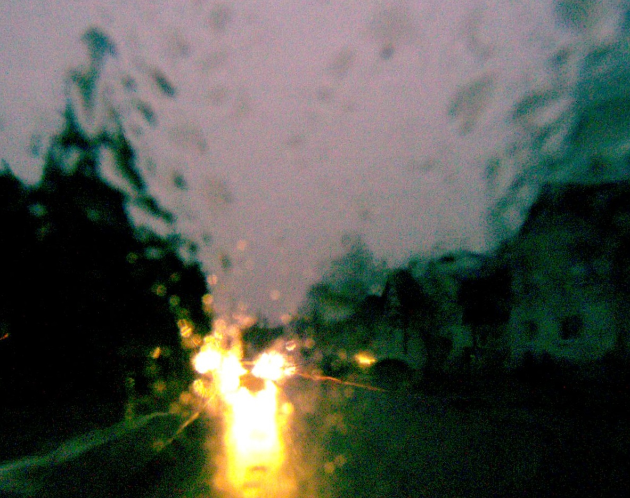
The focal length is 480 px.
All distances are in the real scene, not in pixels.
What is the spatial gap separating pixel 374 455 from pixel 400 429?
12.1 ft

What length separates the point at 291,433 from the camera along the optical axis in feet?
33.7

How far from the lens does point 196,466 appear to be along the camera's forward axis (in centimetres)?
685

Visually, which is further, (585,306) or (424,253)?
(424,253)

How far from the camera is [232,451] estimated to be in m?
7.97

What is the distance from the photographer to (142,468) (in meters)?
6.64

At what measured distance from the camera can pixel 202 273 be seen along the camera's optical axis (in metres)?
21.9

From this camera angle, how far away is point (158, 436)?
362 inches

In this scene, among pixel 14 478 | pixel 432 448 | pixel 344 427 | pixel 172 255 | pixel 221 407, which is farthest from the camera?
pixel 172 255

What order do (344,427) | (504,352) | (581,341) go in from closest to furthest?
1. (344,427)
2. (581,341)
3. (504,352)

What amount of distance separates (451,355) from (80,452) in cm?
3170

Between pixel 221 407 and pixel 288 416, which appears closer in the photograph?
pixel 288 416

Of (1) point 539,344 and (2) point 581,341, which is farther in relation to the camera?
(1) point 539,344

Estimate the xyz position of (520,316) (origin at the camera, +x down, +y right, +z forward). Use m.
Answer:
(3.93, 11.64, 28.95)

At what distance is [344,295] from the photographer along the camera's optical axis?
1751 inches

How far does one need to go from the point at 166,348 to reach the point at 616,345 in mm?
19487

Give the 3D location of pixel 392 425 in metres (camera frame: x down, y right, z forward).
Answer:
(4.36, 1.96, 11.81)

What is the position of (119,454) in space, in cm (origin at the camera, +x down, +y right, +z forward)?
(338, -332, 740)

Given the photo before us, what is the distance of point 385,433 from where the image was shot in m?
10.5

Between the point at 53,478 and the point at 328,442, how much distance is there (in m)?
5.11

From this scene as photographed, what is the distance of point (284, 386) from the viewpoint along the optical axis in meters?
26.8

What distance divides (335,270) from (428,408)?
2928 cm

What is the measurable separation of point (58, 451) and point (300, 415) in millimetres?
7560
